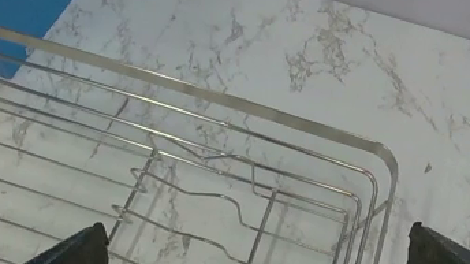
find the forward offset of the rack @ (242, 209) from the fingertips along the gripper's axis
Answer in cm.
19
Is the rack @ (242, 209) leftwards compared to the claw?
yes
